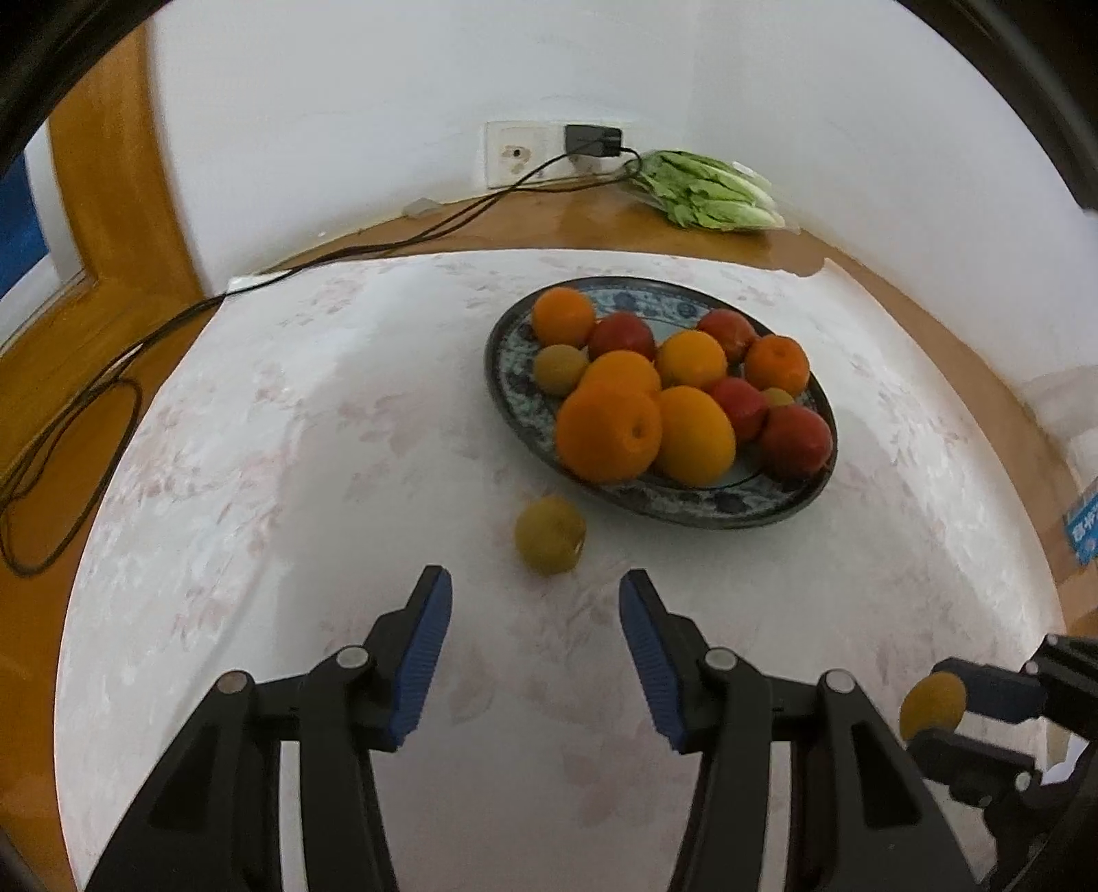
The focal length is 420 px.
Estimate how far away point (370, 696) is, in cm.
6.8
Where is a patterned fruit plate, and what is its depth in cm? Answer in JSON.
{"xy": [508, 371], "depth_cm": 18.5}
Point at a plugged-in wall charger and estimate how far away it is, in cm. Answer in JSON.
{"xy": [594, 141], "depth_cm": 38.7}
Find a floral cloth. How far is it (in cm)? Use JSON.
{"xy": [275, 481], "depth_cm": 15.9}
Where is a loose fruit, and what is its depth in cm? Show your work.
Position in the image: (551, 536)
Edges: (532, 571), (567, 500)
Apparent size = √((567 − 532)² + (571 − 500)²) = 79 px
True size ≈ 2.6 cm
Depth = focal length × true size / apparent size = 420 × 2.6 / 79 = 13.8 cm
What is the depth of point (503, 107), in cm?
35.2
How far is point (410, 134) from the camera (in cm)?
31.9
